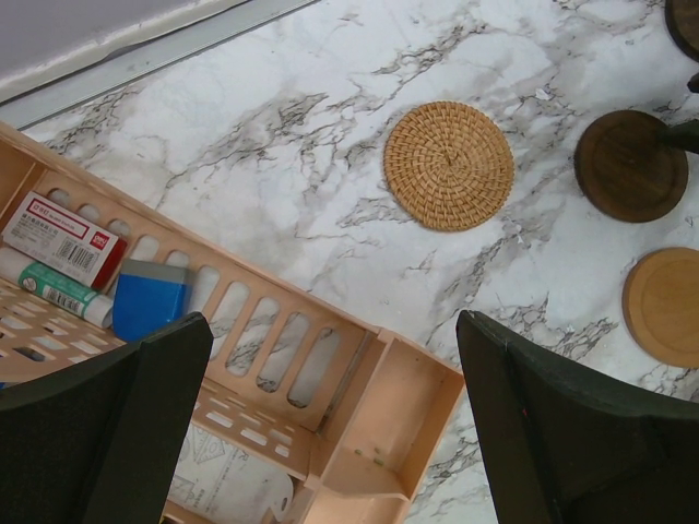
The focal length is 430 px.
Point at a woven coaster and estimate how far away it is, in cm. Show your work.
Location: (448, 157)
Opposite edges: (402, 119), (495, 211)
Size in the image = sqrt((495 - 402)**2 + (211 - 119)**2) = 131 px
True size ~ 9.8 cm
Distance = focal length * true size / size in the image = 430 * 9.8 / 131 = 32.2 cm
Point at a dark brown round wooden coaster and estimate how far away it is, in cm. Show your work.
Location: (631, 175)
Opposite edges: (597, 119), (663, 214)
Size in the image = sqrt((663 - 597)**2 + (214 - 119)**2) = 116 px
True size ~ 9.0 cm
Distance = focal length * true size / size in the image = 430 * 9.0 / 116 = 33.4 cm
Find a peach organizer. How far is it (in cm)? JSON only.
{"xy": [355, 447], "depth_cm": 29.4}
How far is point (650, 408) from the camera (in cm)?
6.4
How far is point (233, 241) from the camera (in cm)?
30.6
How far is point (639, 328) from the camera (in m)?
0.31
